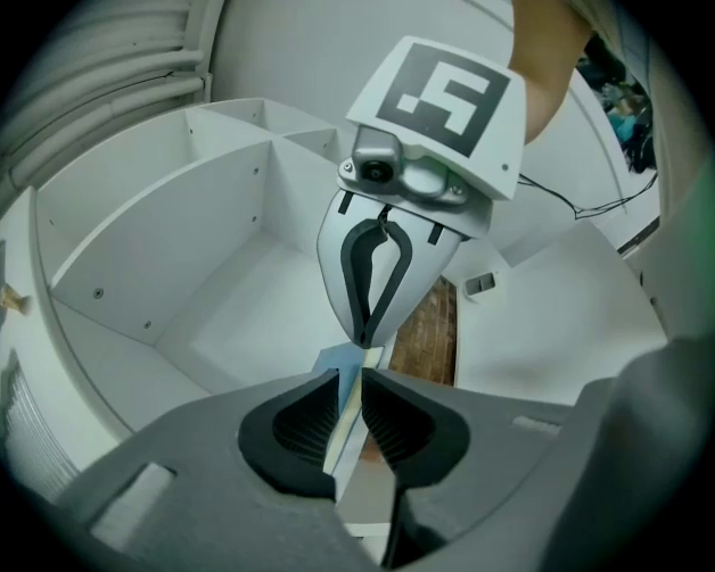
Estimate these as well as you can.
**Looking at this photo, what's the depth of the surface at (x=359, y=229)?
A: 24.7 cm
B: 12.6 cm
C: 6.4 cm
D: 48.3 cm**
B: 12.6 cm

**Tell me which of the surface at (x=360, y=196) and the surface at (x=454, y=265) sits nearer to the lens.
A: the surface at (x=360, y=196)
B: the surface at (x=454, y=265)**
A: the surface at (x=360, y=196)

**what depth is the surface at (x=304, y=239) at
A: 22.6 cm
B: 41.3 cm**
B: 41.3 cm

